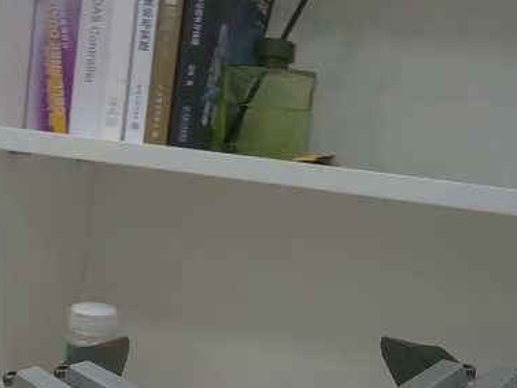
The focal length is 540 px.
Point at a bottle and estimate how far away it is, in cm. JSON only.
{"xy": [268, 99], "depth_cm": 50.3}
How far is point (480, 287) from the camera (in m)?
0.610
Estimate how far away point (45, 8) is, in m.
0.470
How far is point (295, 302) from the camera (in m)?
0.639
